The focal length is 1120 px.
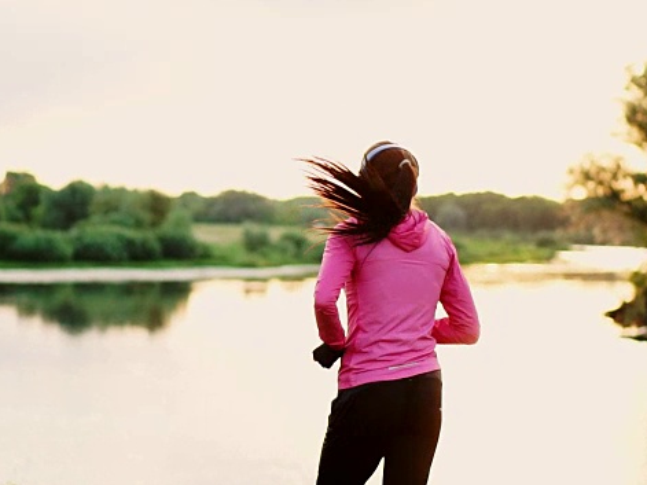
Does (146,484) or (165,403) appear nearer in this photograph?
(146,484)

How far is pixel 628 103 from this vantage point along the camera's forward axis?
26533 millimetres

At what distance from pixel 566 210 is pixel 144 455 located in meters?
18.5

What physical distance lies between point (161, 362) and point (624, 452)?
9.42m

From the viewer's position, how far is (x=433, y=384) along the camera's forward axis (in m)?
3.57

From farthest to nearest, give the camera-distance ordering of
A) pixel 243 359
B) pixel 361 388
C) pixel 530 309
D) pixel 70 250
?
pixel 70 250
pixel 530 309
pixel 243 359
pixel 361 388

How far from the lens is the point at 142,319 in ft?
93.1

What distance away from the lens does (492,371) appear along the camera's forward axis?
65.0 ft

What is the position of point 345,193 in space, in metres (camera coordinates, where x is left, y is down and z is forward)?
(-0.07, -0.16, 3.55)

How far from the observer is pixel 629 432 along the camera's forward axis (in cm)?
1411

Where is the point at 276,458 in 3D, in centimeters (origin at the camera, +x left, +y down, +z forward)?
(49, 224, 1160)

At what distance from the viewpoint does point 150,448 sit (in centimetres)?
1180

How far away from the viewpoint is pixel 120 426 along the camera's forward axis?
13.1 metres

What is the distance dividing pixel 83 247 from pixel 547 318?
41.8 m

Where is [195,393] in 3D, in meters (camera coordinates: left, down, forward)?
(1.86, 2.20, 16.19)

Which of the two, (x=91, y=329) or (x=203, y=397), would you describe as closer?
(x=203, y=397)

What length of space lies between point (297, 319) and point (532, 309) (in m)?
8.29

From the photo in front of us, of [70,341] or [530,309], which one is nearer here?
[70,341]

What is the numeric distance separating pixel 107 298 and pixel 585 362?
1899 centimetres

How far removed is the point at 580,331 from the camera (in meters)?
27.5

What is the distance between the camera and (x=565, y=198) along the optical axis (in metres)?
27.4

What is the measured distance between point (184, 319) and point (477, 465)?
17.6m

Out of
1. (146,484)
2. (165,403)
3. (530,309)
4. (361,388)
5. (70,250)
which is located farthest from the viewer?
(70,250)
